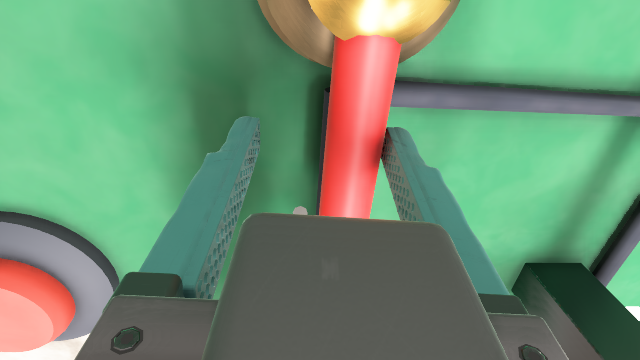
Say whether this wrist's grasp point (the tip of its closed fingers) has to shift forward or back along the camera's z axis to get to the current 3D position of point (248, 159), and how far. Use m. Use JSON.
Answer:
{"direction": "back", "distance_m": 0.033}

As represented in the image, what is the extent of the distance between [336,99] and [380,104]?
1.9cm

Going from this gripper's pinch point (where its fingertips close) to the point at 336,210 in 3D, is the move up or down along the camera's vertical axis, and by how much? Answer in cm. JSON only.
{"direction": "down", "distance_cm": 3.6}

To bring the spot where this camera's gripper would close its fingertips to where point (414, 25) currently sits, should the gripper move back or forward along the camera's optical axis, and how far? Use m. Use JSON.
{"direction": "back", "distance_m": 0.040}

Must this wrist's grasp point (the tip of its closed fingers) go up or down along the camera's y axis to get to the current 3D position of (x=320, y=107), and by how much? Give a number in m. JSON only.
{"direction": "up", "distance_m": 0.029}

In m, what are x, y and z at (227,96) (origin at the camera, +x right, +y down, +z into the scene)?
(-0.062, -0.056, 0.228)

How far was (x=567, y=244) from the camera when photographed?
0.324 metres

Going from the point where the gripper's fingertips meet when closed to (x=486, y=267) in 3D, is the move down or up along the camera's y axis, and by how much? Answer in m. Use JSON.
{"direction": "down", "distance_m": 0.043}

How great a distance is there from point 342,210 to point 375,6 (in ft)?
0.301

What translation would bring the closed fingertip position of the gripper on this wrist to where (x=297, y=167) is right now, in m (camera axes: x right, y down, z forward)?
(-0.018, 0.011, 0.093)

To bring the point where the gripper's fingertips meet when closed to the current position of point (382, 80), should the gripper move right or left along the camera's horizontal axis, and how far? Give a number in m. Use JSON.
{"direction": "right", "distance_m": 0.024}

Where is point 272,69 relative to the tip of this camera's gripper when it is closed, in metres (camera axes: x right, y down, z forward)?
(-0.032, -0.051, 0.054)

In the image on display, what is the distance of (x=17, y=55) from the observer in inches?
8.11

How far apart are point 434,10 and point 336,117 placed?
0.180 ft

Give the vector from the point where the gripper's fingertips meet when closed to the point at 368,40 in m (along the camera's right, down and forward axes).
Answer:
(0.017, -0.032, -0.038)

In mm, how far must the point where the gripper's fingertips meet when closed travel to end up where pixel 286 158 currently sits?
92

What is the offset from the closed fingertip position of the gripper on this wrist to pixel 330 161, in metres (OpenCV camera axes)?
(0.004, 0.012, -0.005)

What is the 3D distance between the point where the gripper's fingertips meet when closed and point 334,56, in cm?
4.0

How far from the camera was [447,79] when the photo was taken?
23.3cm

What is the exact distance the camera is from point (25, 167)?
24.4 centimetres
